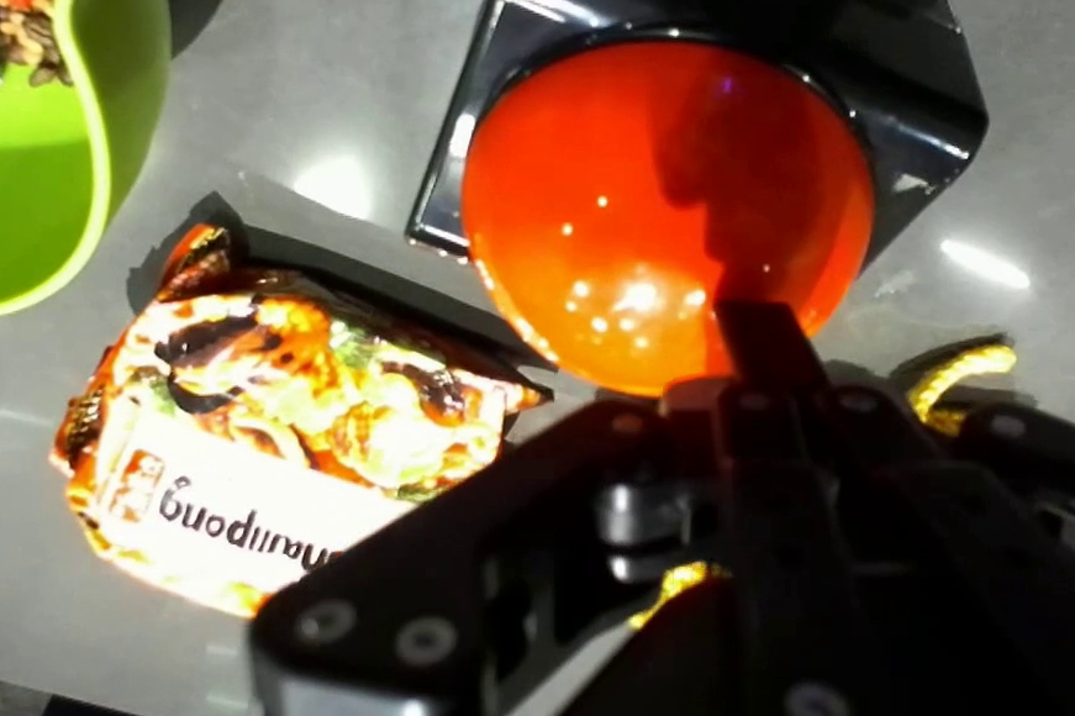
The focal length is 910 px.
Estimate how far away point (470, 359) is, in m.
0.353
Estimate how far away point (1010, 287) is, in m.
0.316
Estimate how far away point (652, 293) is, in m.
0.173
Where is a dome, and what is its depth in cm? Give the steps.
Position in the image: (594, 196)
Edge pixels: (488, 292), (842, 119)
Size in the image = √((842 - 488)² + (292 - 119)²) = 394 px
Physical size ≈ 8.2 cm
Distance = focal length · physical size / size in the image = 910 · 8.2 / 394 = 18.9 cm
